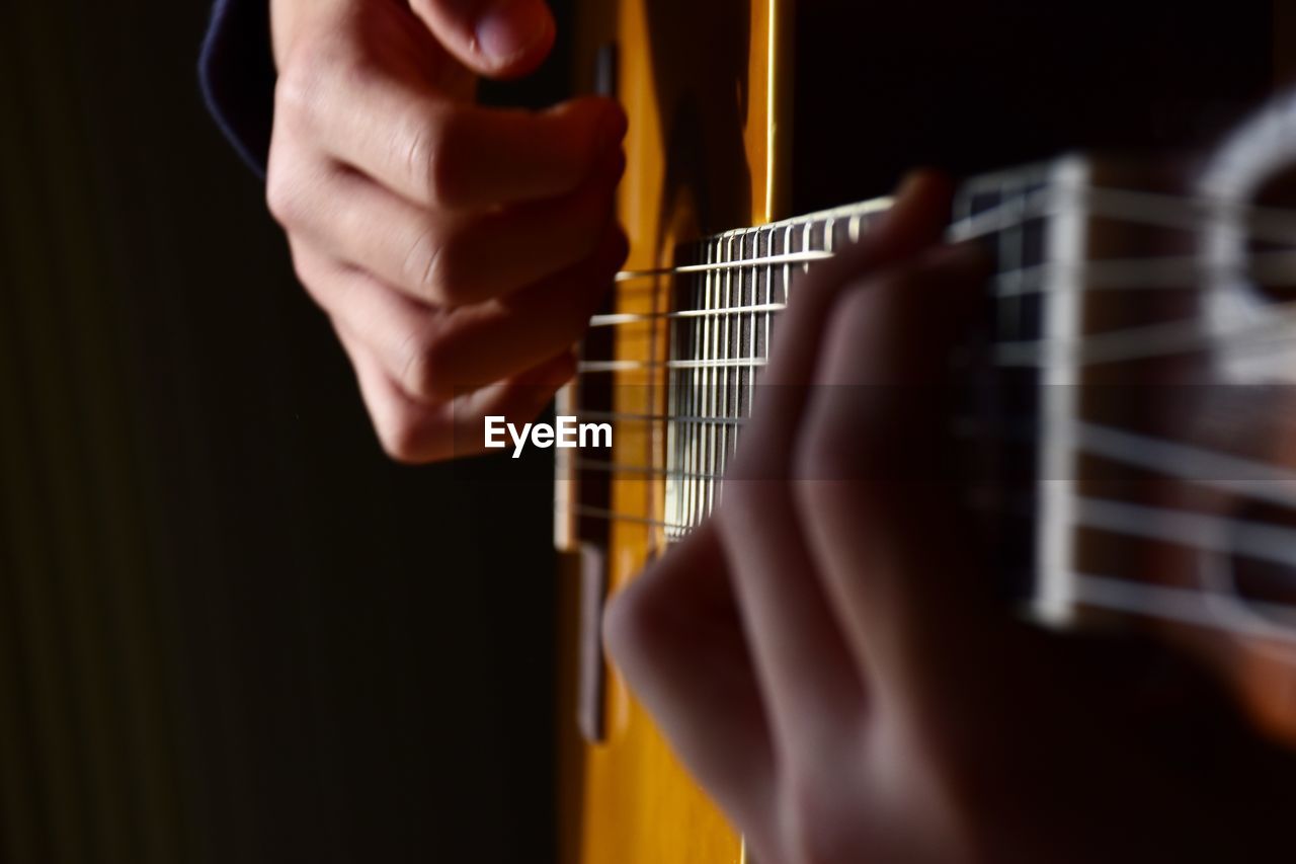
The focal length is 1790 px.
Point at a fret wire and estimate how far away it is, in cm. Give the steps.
Pixel: (726, 373)
Edges: (718, 504), (734, 238)
Size in pixels = sqrt((734 - 718)**2 + (504 - 238)**2) = 266 px
True size ~ 4.7 cm
Distance = focal length * true size / size in pixels = 1790 * 4.7 / 266 = 31.6 cm
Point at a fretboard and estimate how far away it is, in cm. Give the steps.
Pixel: (763, 287)
Edges: (666, 400), (1055, 166)
Size in pixels = sqrt((1055 - 666)**2 + (400 - 166)**2) = 454 px
True size ~ 7.8 cm
Distance = focal length * true size / size in pixels = 1790 * 7.8 / 454 = 30.8 cm
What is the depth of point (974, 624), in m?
0.20
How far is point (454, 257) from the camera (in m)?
0.30
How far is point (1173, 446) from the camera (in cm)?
21.1
